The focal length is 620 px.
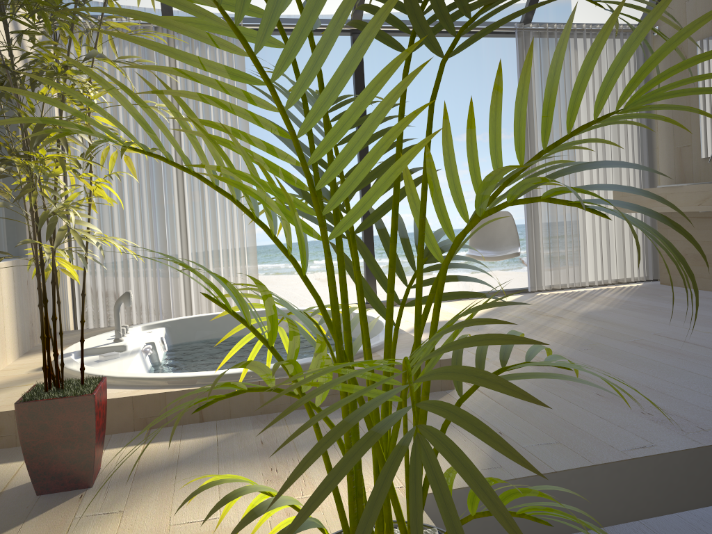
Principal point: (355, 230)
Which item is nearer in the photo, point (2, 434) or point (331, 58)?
point (2, 434)

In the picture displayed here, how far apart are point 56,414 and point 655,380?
2105mm

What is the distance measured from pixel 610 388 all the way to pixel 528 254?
2497mm

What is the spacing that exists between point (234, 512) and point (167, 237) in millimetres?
2888

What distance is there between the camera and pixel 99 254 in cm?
410

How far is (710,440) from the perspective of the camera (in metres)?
1.78

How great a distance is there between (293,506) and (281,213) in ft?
1.29

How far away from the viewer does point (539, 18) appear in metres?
14.8

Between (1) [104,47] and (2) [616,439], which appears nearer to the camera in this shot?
(2) [616,439]

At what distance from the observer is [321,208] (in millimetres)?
754

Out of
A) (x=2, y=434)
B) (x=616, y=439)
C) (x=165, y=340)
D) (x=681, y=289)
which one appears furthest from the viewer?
(x=681, y=289)

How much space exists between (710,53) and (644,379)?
2010 mm

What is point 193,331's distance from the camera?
3652 mm

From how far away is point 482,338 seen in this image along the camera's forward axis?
0.56 meters

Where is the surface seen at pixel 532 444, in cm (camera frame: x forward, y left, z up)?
(183, -52, -64)

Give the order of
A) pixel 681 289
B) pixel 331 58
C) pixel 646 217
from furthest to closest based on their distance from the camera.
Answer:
pixel 331 58
pixel 646 217
pixel 681 289

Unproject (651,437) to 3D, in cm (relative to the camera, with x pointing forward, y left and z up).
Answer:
(184, -88, -62)

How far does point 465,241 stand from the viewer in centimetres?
89

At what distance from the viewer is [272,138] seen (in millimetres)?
14646

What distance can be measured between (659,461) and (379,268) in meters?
1.22

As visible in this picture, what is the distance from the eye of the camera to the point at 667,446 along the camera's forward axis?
176 cm

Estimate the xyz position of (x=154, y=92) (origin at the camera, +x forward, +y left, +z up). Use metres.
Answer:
(0.65, 0.21, 0.15)

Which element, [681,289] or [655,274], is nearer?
[681,289]
